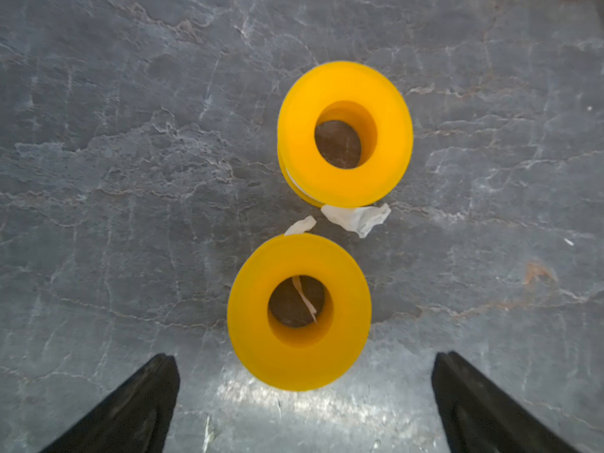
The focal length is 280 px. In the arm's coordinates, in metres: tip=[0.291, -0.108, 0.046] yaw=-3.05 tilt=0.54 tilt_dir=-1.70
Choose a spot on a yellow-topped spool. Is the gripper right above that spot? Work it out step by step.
Yellow-topped spool: at (344, 92)
Where the gripper would land: (298, 343)
Gap right in the picture ~ 0.018 m
Gap up in the picture ~ 0.098 m
Picture right, in the arm's axes = (cos(yaw), sin(yaw)) = (cos(-3.05), sin(-3.05)) = (-0.996, -0.091)
Picture up, in the arm's axes = (-sin(yaw), cos(yaw)) = (0.091, -0.996)
Move = gap right * picture right + gap up * picture up = 0.018 * (-0.996, -0.091) + 0.098 * (0.091, -0.996) = (-0.009, -0.099) m
Goal = tip + move = (0.291, -0.108) + (-0.009, -0.099) = (0.282, -0.207) m
Distance to move = sqrt((-0.009)**2 + (-0.099)**2) = 0.099 m
Lined up (within 0.02 m)? 0.099 >= 0.02, so no
